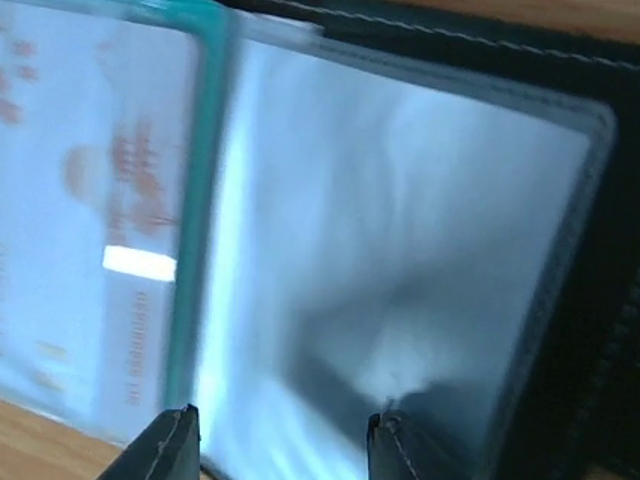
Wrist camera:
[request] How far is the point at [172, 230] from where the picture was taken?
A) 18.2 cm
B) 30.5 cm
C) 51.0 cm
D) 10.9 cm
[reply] D
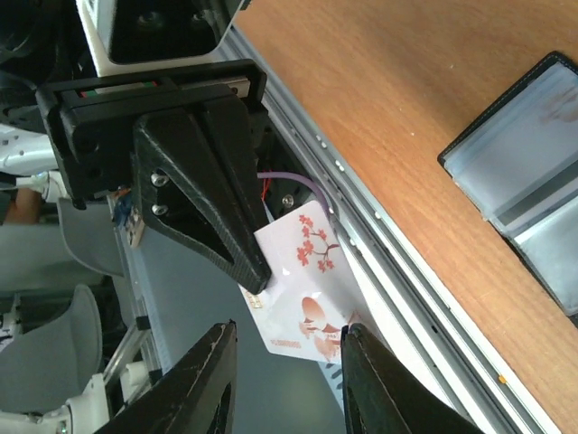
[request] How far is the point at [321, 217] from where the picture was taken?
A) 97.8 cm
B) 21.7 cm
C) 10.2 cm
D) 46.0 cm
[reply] C
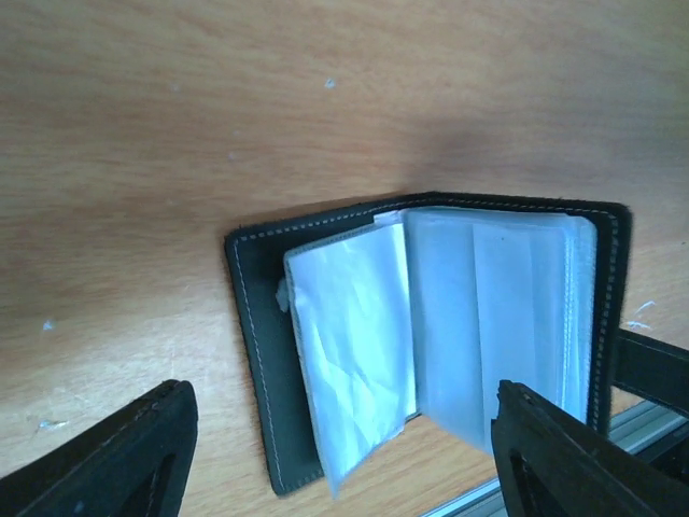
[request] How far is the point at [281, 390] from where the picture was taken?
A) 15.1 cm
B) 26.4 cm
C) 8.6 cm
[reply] A
